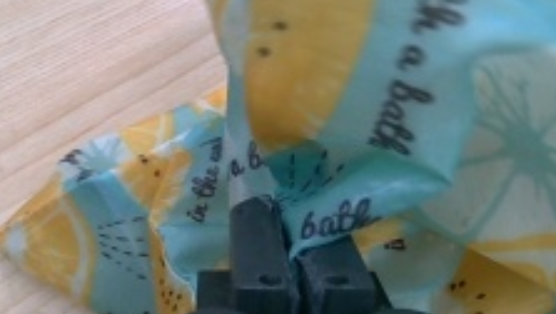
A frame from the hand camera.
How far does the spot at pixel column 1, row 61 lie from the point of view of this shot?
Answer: 19.2 cm, roughly.
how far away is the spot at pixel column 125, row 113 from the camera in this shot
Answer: Depth: 17.6 cm.
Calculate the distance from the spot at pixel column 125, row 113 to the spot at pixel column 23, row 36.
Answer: Close to 5.9 cm.
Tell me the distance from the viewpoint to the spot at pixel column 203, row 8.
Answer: Approximately 20.2 cm.
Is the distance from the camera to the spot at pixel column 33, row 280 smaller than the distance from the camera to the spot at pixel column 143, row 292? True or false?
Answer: False.
